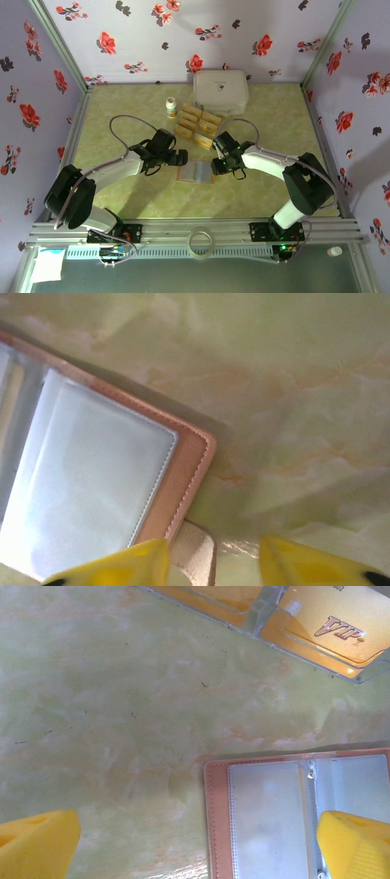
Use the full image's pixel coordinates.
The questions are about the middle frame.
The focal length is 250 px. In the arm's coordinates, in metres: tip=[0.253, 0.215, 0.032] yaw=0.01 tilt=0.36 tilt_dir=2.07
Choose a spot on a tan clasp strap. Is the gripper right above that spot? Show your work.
Tan clasp strap: pixel (197, 549)
Going straight down, the gripper lands at: (220, 526)
Error right in the image ≈ -0.011 m
Error up in the image ≈ -0.010 m
Image right, in the arm's axes = (cos(yaw), sin(yaw)) = (cos(0.01), sin(0.01)) = (1.000, 0.010)
Image up, in the arm's axes = (-sin(yaw), cos(yaw)) = (-0.010, 1.000)
Move = error right * image right + error up * image up = -0.011 * (1.000, 0.010) + (-0.010) * (-0.010, 1.000) = (-0.011, -0.010) m
New position = tip + move = (0.253, 0.215) + (-0.011, -0.010) = (0.242, 0.205) m
Distance to move = sqrt((-0.011)^2 + (-0.010)^2) = 0.015 m
Lined up (within 0.02 m)? 0.015 < 0.02, so yes
